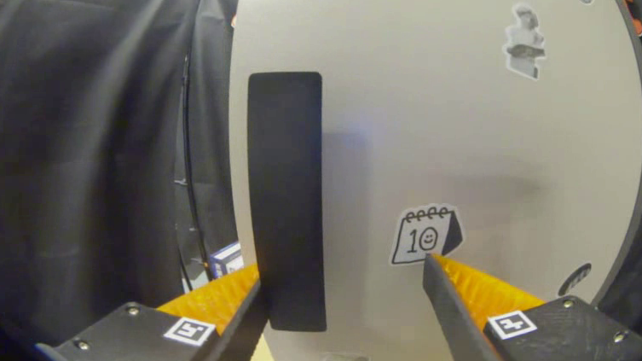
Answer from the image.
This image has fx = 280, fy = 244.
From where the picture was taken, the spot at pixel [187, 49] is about 724 millimeters away.
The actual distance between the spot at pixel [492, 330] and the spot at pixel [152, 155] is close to 868 millimeters.
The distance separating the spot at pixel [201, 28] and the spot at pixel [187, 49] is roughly 89 millimeters.
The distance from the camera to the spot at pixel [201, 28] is 713 millimeters.
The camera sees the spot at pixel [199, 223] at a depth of 867 millimeters.
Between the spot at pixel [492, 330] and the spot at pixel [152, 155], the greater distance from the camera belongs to the spot at pixel [152, 155].
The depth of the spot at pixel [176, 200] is 821 millimeters.
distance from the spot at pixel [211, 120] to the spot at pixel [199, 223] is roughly 383 millimeters
